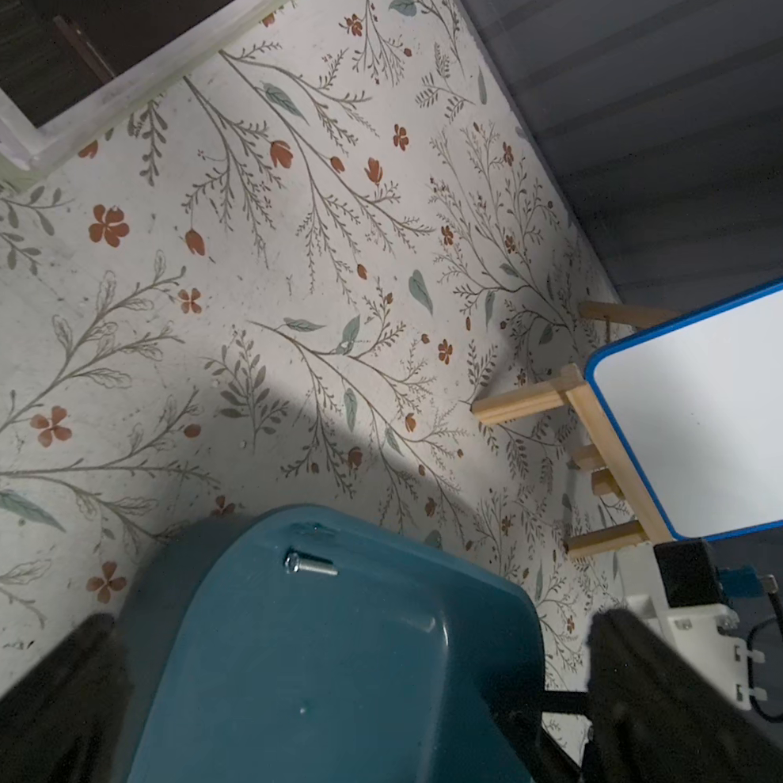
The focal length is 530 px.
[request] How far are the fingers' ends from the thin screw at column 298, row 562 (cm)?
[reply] The gap is 17.9 cm.
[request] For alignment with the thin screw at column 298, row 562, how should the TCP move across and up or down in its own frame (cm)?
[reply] It's 2.6 cm left and 12.4 cm down.
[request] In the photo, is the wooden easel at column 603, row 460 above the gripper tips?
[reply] Yes.
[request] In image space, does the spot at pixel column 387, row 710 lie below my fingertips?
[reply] Yes.
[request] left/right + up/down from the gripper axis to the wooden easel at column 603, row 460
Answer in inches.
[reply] It's 7.1 in right and 6.2 in down.
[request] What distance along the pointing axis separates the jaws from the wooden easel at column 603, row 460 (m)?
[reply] Something like 0.240 m.
